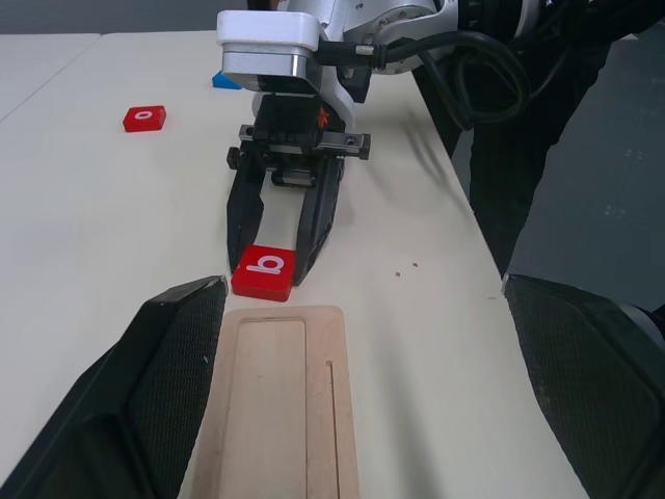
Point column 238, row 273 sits 239 millimetres from the camera.
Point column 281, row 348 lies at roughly 216 millimetres from the camera.
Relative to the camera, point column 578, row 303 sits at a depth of 75 millimetres.
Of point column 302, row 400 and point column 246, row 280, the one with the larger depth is point column 246, row 280.
